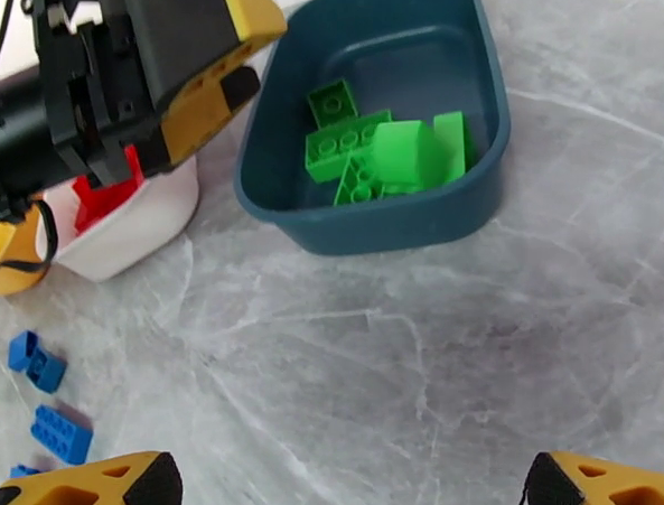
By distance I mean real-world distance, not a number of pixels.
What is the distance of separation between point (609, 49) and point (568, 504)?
1.155ft

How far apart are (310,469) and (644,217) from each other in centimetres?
23.8

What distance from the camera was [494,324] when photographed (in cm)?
23.9

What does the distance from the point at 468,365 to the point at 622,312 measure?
3.47 inches

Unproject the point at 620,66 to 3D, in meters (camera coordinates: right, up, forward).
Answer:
(0.218, 0.141, 0.285)

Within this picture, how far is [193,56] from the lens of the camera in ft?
0.47

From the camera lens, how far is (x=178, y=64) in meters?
0.14

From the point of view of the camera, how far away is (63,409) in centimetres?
33.7

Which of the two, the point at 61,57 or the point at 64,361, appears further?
the point at 64,361

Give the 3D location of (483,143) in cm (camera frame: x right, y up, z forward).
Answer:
(9.9, 7.1, 29.4)

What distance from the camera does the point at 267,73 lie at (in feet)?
1.06

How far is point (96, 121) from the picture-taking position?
5.32 inches

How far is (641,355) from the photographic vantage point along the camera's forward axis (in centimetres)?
19.6

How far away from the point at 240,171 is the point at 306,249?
0.06m

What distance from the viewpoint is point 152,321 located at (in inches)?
13.41

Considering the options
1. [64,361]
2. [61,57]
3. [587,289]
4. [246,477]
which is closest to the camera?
[61,57]

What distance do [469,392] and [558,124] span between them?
186 mm

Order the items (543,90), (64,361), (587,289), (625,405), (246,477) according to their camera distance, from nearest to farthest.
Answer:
(625,405) → (587,289) → (246,477) → (543,90) → (64,361)

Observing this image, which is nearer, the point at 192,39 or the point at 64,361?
the point at 192,39

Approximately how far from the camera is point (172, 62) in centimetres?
13.9

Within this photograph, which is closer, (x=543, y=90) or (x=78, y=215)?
(x=543, y=90)

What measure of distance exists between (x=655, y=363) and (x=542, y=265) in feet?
0.28

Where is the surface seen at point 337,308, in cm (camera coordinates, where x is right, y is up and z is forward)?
(0.3, -3.3, 28.3)
